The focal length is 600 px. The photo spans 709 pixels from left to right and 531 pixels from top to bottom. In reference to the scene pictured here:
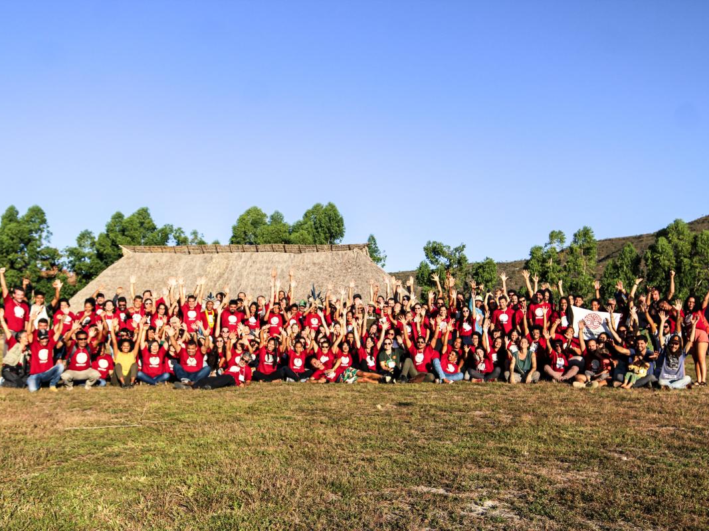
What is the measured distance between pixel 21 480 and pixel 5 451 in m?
1.32

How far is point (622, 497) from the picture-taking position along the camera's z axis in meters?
5.02

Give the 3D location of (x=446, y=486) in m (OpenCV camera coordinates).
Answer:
(0.83, 1.99, 5.37)

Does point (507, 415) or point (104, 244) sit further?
point (104, 244)

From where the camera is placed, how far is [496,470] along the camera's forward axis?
5835mm

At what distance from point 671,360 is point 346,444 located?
8124mm

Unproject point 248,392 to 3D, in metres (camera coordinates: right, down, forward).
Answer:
(-2.06, 2.47, 11.62)

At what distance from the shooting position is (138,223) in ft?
161

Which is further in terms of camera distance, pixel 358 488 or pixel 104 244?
pixel 104 244

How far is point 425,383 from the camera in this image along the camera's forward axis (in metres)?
13.2

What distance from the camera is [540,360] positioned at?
45.4 ft

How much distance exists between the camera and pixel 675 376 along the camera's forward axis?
39.0 feet

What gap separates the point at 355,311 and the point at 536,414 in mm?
6794

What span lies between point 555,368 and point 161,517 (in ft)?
34.6

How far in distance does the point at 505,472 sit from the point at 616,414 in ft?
12.6

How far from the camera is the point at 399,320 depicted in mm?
14527

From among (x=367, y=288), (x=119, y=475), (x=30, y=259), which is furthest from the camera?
(x=30, y=259)

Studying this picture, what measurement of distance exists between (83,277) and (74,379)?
3742cm

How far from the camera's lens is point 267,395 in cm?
1118

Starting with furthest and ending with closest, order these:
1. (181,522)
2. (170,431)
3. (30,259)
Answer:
(30,259) → (170,431) → (181,522)

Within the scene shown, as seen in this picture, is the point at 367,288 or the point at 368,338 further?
the point at 367,288

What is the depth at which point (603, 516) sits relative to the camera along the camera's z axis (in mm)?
4602

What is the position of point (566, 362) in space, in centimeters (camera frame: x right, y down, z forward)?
(475, 218, 1334)
